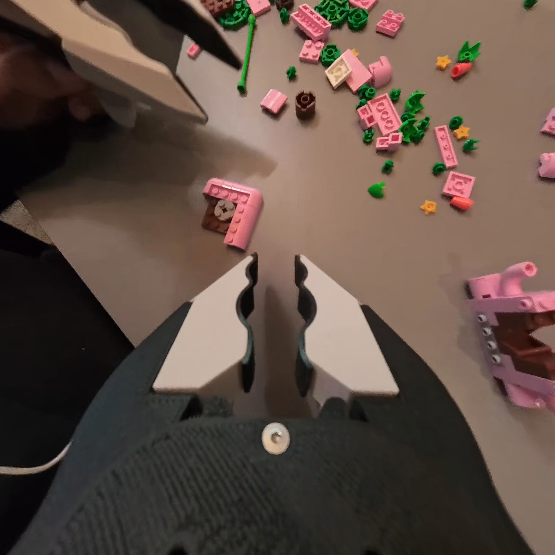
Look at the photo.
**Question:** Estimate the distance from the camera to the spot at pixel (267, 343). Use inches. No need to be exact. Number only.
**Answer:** 7

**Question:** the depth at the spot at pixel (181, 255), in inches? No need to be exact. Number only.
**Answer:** 7

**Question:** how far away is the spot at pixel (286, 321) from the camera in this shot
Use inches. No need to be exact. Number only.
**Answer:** 7

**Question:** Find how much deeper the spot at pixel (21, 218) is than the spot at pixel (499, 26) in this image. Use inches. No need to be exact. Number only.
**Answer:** 34

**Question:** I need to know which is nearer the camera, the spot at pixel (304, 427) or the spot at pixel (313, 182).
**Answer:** spot at pixel (304, 427)

